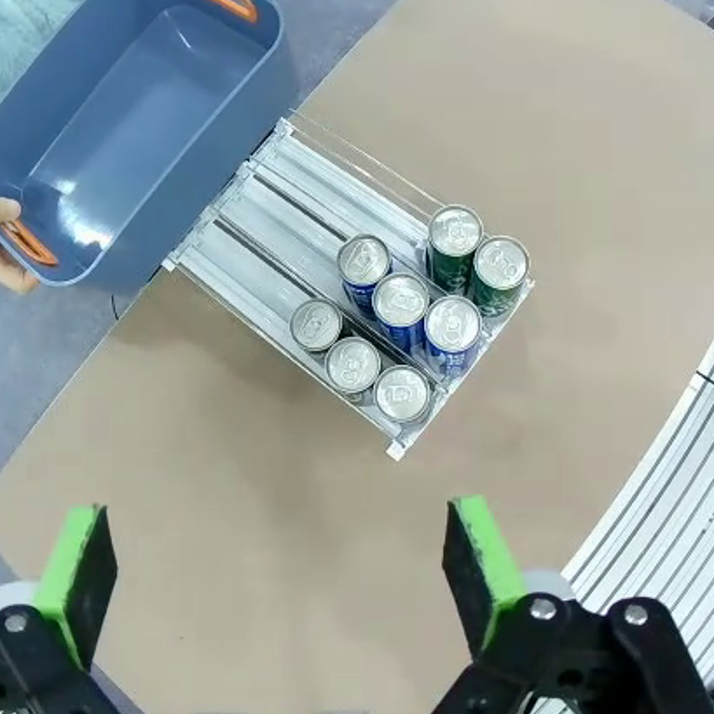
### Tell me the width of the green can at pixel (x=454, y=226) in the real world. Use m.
0.044m

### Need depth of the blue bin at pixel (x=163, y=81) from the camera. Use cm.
68.9cm

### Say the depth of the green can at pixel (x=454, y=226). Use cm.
56.8cm

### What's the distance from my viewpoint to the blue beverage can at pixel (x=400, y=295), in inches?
22.1in

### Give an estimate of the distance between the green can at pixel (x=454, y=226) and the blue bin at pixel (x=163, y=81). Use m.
0.374m

